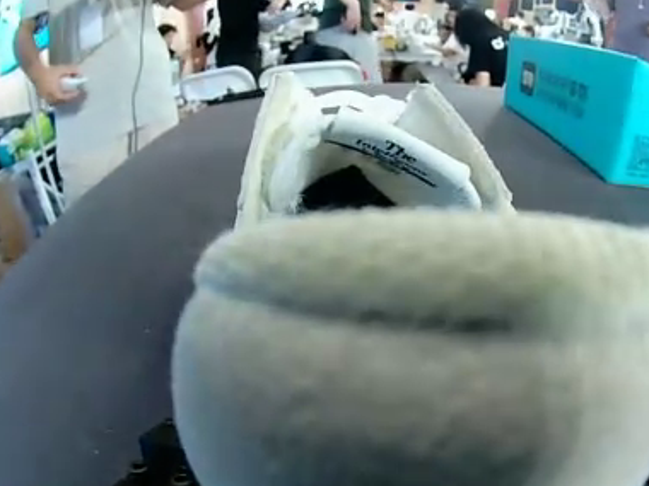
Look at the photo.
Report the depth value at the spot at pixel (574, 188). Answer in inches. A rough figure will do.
11 in
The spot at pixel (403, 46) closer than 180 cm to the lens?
no
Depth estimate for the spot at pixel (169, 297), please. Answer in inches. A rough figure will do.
8 in
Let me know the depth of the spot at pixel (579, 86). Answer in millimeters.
317 mm
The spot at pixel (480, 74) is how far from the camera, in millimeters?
1571 mm
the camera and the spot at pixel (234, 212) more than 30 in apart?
no
